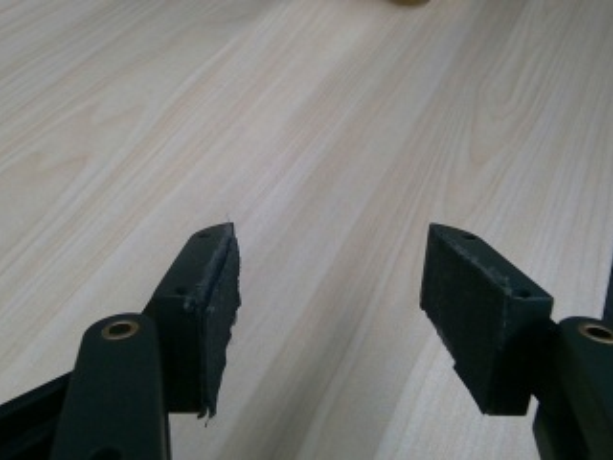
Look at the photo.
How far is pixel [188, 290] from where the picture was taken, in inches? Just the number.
2.9
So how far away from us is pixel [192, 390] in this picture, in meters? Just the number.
0.074
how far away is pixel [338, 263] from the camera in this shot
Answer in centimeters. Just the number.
17.9
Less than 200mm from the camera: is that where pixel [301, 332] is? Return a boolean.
true
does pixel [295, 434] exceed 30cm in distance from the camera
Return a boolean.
false
